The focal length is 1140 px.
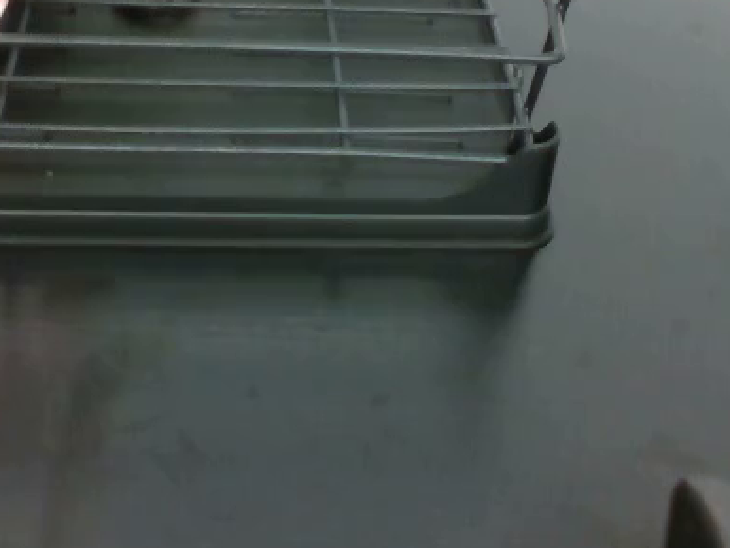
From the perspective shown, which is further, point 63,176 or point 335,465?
point 63,176

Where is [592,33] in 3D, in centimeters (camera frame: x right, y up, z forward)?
(10.6, 11.2, 54.2)

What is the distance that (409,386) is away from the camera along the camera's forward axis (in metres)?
0.370

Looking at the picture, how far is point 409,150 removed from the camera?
447 millimetres

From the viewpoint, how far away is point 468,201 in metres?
0.427

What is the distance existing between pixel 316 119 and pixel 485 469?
0.550 ft

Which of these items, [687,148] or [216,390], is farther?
[687,148]

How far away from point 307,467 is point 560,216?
157 mm

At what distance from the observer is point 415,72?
0.484 meters

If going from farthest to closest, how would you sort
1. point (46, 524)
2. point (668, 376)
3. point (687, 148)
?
1. point (687, 148)
2. point (668, 376)
3. point (46, 524)

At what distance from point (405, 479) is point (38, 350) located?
0.123m

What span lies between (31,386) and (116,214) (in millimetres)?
81

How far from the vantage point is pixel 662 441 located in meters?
0.365

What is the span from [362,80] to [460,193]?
0.078 meters

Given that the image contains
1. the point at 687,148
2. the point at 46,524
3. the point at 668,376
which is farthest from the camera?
the point at 687,148

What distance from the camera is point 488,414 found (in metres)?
0.365

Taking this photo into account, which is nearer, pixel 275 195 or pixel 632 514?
pixel 632 514

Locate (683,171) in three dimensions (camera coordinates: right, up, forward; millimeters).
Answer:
(127, 42, 471)

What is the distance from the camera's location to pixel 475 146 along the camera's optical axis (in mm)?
457

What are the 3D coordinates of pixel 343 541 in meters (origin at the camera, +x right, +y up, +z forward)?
(-0.006, -0.075, 0.324)

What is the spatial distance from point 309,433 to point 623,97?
0.782 feet

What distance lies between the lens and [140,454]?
0.337 metres

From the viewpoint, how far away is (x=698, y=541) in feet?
0.353
